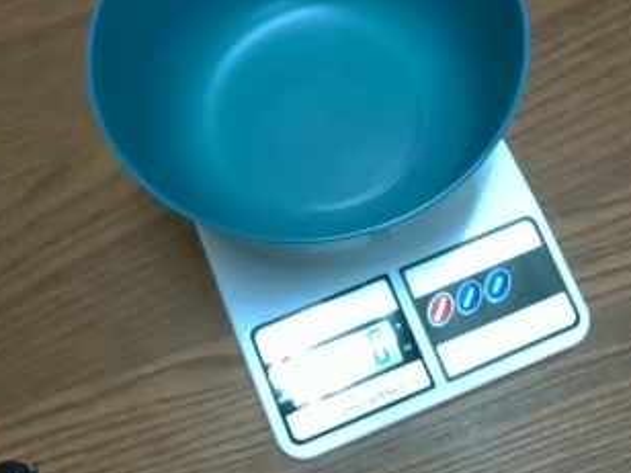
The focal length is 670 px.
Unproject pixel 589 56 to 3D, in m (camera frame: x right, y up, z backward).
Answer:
(0.148, 0.098, -0.353)

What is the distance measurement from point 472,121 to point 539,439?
5.71 inches

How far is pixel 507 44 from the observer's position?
10.12 inches

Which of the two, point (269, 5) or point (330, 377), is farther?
point (269, 5)

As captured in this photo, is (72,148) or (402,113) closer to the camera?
(402,113)

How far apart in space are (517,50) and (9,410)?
27.7 centimetres

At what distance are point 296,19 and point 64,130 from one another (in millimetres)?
141

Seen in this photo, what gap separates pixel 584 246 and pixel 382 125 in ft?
0.381

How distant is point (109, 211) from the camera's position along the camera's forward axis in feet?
1.153

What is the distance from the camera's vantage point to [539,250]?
30.0 cm

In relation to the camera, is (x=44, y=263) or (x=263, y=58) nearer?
(x=263, y=58)

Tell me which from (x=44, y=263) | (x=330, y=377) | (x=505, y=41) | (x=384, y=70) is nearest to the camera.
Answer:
(x=505, y=41)

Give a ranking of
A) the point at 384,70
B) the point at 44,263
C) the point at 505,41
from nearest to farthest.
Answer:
1. the point at 505,41
2. the point at 384,70
3. the point at 44,263

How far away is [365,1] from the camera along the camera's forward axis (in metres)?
0.320

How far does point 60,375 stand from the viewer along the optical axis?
0.325 meters

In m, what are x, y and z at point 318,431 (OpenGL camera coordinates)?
(0.002, -0.085, -0.288)

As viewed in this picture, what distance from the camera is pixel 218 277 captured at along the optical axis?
30.9cm

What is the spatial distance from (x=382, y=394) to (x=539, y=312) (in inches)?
3.17

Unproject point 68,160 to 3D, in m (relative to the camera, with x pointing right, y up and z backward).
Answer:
(-0.129, 0.039, -0.364)

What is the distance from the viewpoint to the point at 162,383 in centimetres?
31.8

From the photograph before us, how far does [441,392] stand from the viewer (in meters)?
0.288

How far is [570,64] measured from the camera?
0.353m

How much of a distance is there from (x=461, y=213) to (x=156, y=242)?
0.152m
